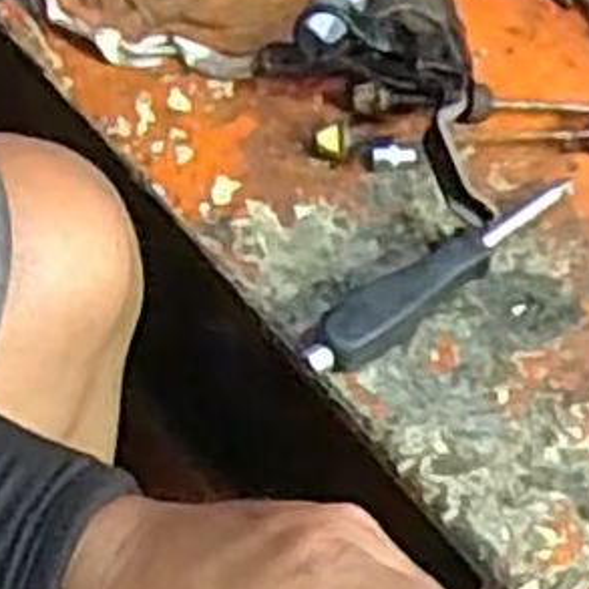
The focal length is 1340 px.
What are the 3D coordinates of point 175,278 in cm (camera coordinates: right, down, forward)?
(-8.2, -1.1, 92.3)

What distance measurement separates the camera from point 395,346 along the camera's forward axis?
0.557 metres

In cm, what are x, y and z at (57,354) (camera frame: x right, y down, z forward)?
(-9.2, 2.3, 51.4)

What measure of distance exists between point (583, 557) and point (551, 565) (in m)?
0.012

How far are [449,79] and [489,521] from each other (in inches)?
8.19

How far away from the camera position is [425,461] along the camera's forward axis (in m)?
0.532

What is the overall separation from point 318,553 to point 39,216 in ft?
0.659

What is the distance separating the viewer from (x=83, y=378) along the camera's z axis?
1.803 ft

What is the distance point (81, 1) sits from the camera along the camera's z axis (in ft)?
2.229

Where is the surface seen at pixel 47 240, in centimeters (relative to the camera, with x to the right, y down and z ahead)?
(-9.4, -2.1, 50.5)

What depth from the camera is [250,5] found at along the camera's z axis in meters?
0.663

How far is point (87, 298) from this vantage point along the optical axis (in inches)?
20.19

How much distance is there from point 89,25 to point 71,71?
0.025 m

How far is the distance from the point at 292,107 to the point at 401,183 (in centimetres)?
6.8

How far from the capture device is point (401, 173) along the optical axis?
24.18 inches

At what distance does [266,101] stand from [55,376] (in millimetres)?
188

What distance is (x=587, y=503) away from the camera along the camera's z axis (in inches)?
20.53

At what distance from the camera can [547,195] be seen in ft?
1.944
